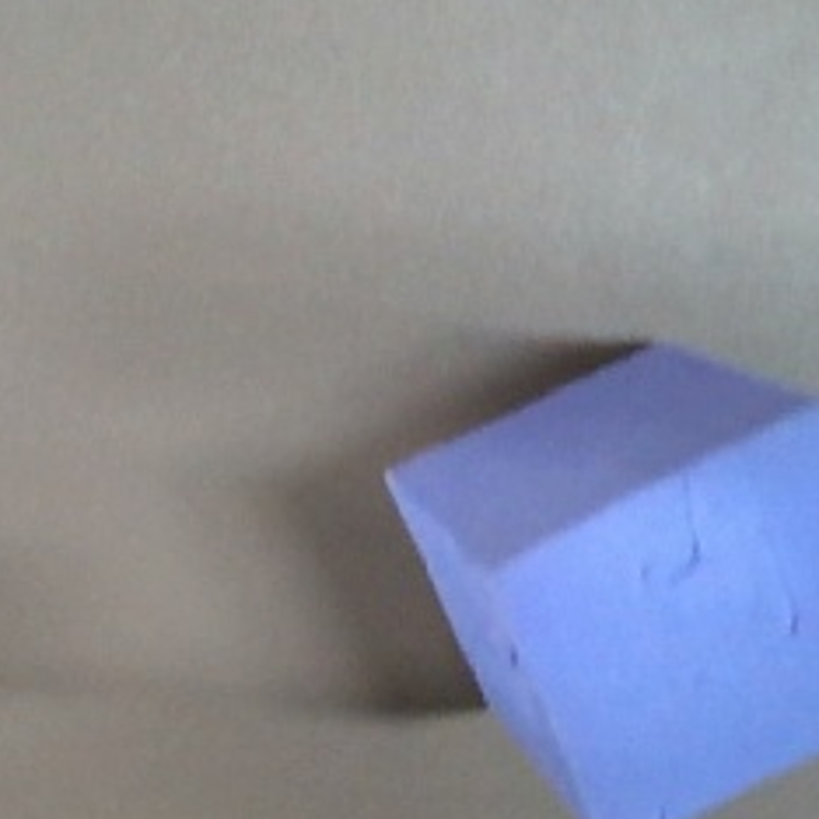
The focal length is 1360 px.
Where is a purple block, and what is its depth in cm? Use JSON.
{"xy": [645, 547], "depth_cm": 21.3}
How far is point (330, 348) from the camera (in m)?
0.255
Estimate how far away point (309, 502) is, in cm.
26.3
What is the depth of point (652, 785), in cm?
22.5
